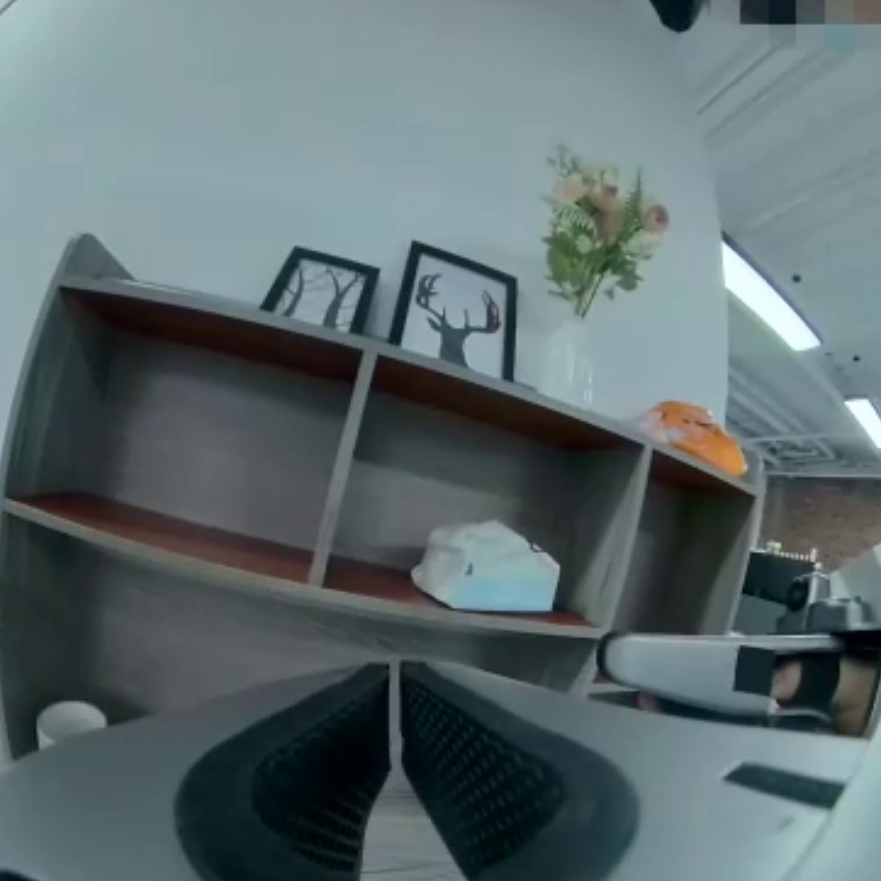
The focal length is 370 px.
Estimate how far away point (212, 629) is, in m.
0.401
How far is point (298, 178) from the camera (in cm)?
41.6
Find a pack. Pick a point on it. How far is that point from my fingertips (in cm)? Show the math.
Where the fingertips would meet: pixel (423, 645), depth ≈ 11.0 cm
Pack: pixel (487, 568), depth ≈ 34.2 cm
Forward = object depth − fingertip depth = 34.2 − 11.0 = 23.2 cm
Right of the fingertips ≈ 7.8 cm
Down from the fingertips ≈ 3.5 cm
Distance = √(forward² + right² + down²) = √(23.2² + 7.8² + 3.5²) = 24.7 cm
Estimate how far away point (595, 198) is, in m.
0.313
